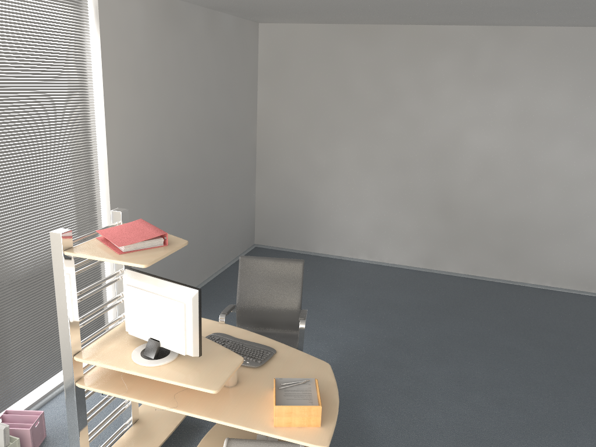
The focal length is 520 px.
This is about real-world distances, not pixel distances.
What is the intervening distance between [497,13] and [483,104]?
4.61 feet

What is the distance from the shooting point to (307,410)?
8.06 ft

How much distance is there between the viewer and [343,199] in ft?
22.3

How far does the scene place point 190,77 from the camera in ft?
16.9

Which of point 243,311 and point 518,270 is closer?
point 243,311

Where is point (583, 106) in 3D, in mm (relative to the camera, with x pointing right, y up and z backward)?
(3147, 1293, -5689)

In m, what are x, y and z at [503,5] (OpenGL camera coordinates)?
(1.71, 1.81, -4.29)

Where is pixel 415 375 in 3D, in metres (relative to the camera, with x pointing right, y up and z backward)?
(0.98, -1.26, -4.30)

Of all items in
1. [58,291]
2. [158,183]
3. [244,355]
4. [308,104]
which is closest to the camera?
[58,291]

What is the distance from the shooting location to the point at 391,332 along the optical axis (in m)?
5.02

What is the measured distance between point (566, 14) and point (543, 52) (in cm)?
105

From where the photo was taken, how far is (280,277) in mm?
3807

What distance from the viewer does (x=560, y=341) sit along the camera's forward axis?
4971 millimetres

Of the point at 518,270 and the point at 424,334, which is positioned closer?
the point at 424,334

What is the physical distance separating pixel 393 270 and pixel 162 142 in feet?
11.2

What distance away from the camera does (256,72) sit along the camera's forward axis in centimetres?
671

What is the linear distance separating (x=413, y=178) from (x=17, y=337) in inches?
183

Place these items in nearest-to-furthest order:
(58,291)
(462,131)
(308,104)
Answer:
1. (58,291)
2. (462,131)
3. (308,104)

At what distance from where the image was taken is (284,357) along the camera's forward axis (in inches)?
122

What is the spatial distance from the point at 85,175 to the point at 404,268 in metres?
4.22

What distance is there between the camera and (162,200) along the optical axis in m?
4.93

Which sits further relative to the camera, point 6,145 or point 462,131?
point 462,131

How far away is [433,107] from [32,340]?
15.9ft
